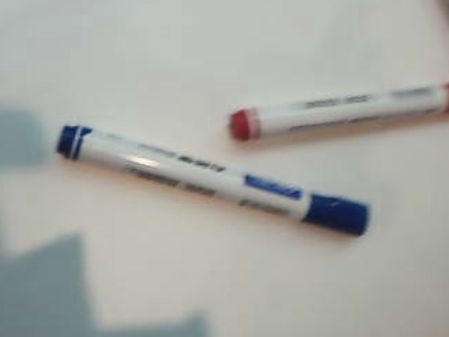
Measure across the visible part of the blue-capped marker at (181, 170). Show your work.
Actual size ≈ 14.3 cm
Endpoints: (60, 138), (368, 221)
Apparent size = √((368 − 60)² + (221 − 138)²) = 319 px
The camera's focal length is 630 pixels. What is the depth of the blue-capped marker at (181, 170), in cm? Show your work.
Depth = focal length × actual size ÷ apparent size = 630 × 14.3 ÷ 319 = 28.2 cm
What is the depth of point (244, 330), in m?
0.28
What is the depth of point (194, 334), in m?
0.28
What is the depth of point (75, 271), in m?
0.27
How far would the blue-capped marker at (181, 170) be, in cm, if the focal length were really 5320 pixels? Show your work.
Depth = focal length × actual size ÷ apparent size = 5320 × 14.3 ÷ 319 = 238.5 cm
